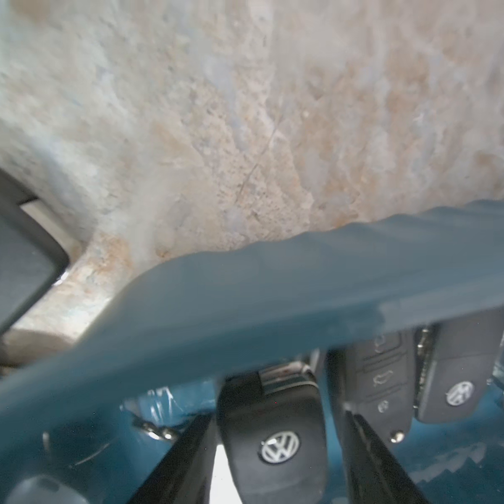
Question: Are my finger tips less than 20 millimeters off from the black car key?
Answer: Yes.

